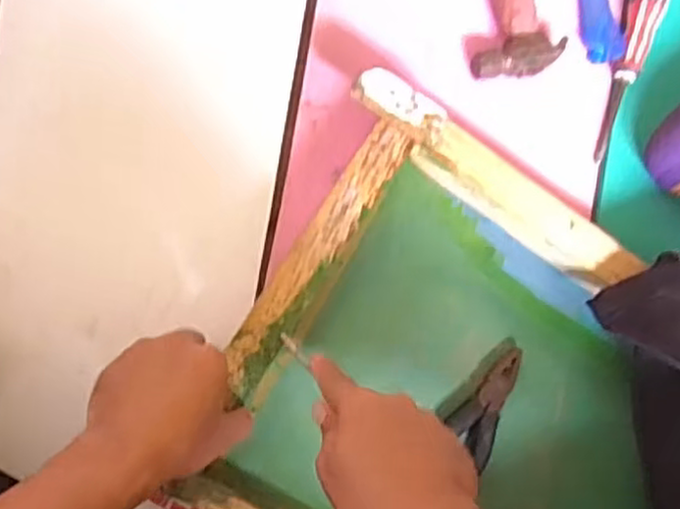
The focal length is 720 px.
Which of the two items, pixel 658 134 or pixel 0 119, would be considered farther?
pixel 658 134

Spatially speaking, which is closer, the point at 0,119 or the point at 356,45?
the point at 0,119

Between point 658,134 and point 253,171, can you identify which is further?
point 658,134

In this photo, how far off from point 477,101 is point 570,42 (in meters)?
0.10

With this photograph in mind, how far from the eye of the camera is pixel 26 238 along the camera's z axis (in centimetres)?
53.6

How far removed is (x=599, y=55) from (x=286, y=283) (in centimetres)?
34.2

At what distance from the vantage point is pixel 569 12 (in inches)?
26.34

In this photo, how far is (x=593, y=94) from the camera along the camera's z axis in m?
0.67

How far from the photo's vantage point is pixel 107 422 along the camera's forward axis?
16.87 inches

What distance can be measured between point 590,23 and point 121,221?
1.405 ft

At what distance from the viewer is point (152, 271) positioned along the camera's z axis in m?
0.56

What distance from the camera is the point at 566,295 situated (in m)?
0.62

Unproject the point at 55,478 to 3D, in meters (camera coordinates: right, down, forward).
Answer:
(-0.160, 0.126, 0.383)

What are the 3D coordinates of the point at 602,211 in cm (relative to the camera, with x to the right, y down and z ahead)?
(22.6, -3.2, 64.9)

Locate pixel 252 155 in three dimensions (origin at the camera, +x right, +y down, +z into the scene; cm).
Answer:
(-7.1, -7.4, 59.6)

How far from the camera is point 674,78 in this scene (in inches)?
26.14

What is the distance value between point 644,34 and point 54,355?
551mm

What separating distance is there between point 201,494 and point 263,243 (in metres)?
0.20

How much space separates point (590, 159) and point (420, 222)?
0.17 meters

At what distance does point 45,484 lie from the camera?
377mm

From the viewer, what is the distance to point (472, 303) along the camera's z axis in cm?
61.4
